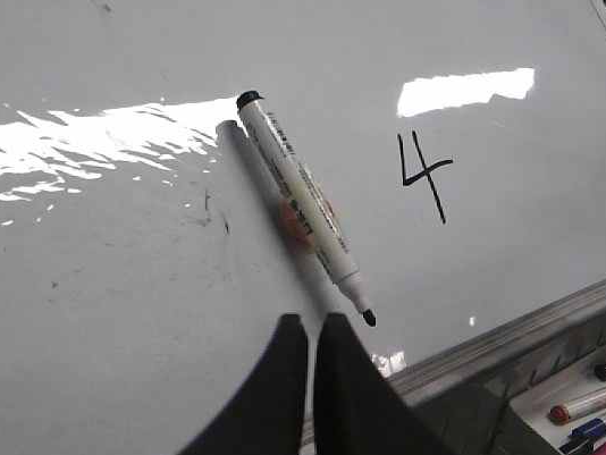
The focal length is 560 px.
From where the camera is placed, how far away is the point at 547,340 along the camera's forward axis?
348 mm

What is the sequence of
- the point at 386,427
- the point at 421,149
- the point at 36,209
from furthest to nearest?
the point at 421,149
the point at 36,209
the point at 386,427

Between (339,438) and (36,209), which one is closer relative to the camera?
(339,438)

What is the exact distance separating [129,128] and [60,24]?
57 mm

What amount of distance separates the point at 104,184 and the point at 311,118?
0.12m

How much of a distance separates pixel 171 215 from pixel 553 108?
333mm

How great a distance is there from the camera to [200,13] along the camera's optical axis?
29.6 cm

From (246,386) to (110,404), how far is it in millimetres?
155

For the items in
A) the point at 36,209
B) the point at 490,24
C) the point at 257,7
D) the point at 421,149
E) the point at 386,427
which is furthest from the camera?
the point at 490,24

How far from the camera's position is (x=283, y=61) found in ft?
1.03

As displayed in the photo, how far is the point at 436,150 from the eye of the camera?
1.165 feet

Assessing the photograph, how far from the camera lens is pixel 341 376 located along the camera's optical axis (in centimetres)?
8.9

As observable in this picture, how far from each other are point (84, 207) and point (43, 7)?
97mm

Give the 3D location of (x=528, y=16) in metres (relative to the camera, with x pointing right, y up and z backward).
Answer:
(0.193, 0.181, -0.469)

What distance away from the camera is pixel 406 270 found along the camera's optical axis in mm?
309

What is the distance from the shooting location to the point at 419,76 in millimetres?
370

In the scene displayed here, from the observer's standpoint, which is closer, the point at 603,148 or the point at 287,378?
the point at 287,378

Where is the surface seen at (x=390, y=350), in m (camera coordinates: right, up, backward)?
(0.044, -0.062, -0.286)

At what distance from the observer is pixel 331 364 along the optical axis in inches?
3.64

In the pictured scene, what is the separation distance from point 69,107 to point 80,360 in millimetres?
108

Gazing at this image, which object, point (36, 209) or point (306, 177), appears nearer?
point (36, 209)

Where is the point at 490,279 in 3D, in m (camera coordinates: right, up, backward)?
(0.114, -0.031, -0.340)

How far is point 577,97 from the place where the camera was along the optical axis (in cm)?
46.6
